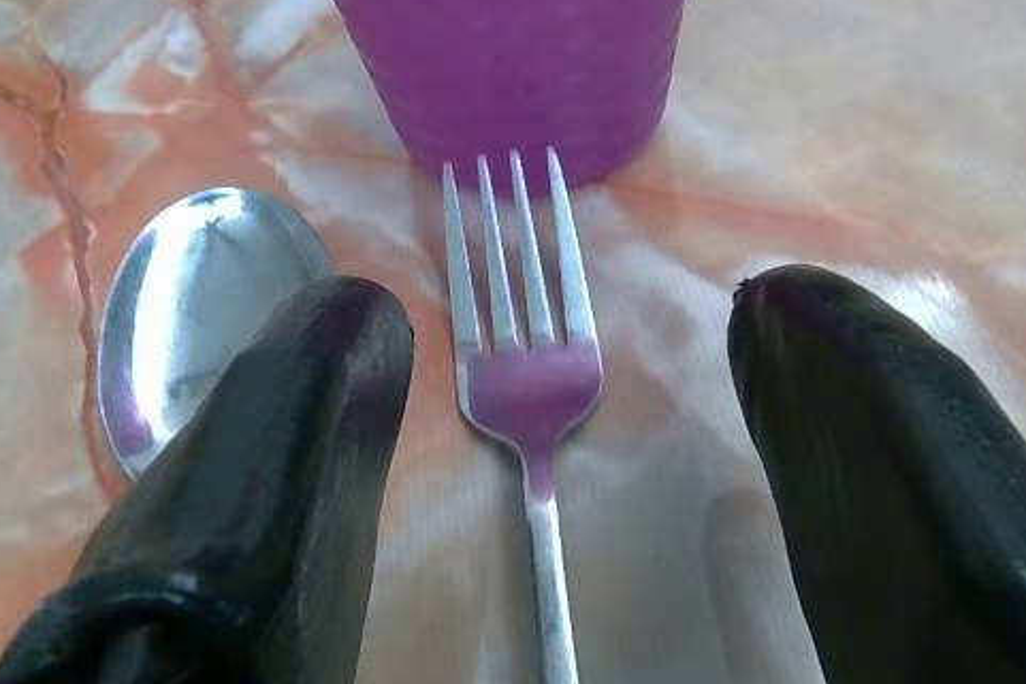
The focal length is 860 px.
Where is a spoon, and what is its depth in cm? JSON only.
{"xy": [197, 322], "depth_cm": 13.1}
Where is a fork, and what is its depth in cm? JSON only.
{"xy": [527, 418], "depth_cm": 13.2}
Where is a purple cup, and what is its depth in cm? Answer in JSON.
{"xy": [498, 18], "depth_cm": 13.0}
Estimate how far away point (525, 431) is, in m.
0.131
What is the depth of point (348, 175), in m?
0.176
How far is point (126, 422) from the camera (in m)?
0.131
